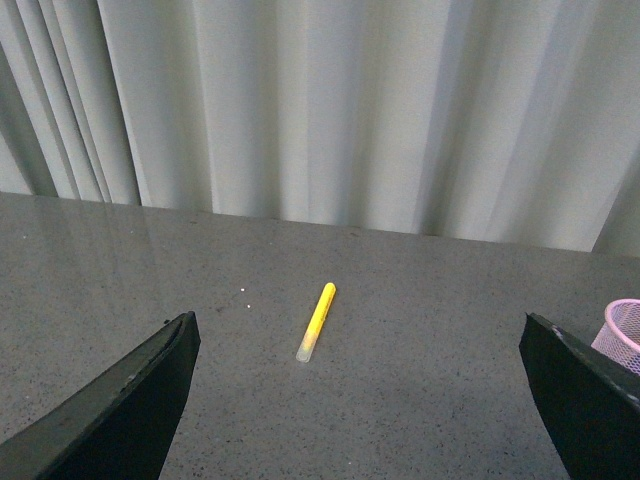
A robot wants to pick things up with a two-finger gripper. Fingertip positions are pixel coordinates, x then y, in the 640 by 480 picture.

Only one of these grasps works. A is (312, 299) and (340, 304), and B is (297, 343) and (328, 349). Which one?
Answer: A

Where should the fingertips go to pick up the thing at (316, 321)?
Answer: [[307, 313], [334, 319]]

